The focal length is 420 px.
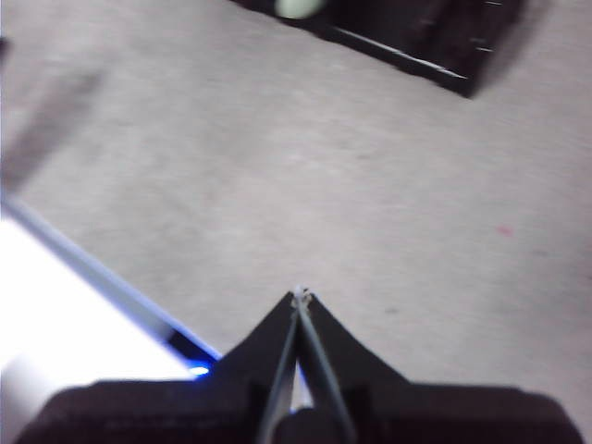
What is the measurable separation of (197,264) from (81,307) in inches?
5.39

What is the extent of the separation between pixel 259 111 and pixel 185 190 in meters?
0.127

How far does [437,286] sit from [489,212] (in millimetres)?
92

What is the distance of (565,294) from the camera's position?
385 millimetres

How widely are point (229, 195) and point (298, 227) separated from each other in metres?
0.089

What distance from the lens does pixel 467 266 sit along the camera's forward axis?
406 millimetres

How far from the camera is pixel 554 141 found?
424 millimetres

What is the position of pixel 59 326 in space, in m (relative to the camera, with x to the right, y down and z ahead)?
(-0.266, 0.117, 0.458)

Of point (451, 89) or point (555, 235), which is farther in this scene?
point (451, 89)

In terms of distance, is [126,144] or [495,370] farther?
[126,144]

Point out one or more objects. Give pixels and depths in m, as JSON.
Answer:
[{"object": "plate rack", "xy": [416, 38], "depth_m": 0.469}]

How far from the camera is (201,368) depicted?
0.424m

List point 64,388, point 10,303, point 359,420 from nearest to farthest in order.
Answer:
point 359,420, point 64,388, point 10,303

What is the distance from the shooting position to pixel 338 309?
41.6 cm

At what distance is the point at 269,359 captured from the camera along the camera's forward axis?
0.288ft

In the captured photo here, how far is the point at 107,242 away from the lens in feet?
1.574

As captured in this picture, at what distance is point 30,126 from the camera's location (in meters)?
0.548

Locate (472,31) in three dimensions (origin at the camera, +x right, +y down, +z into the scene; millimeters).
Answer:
(186, -208, 462)
